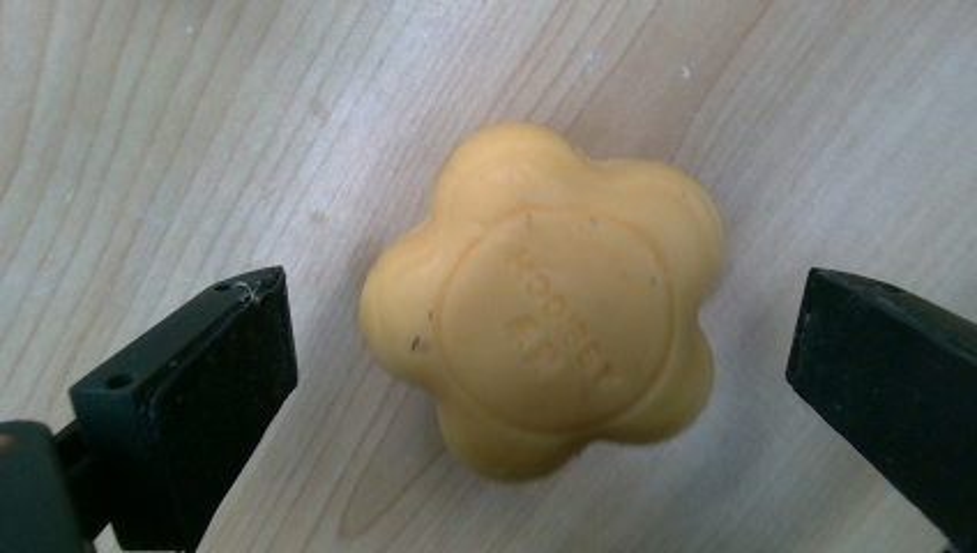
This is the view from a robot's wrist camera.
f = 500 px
Question: gripper aperture needed for the yellow flower-shaped soap bar in inches?
Answer: 2.5 inches.

Question: What is the distance between the camera and the yellow flower-shaped soap bar in inches?
Answer: 3.1 inches.

